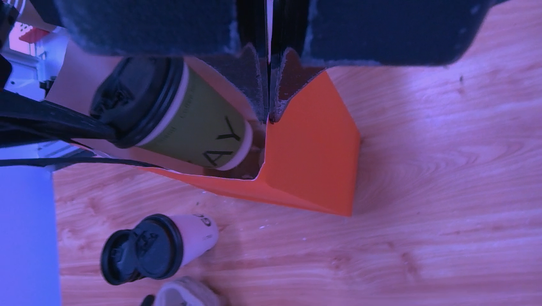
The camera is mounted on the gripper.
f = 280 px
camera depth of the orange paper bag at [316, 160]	21.9 cm
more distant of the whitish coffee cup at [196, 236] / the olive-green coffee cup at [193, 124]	the whitish coffee cup
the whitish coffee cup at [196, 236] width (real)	8.4 cm
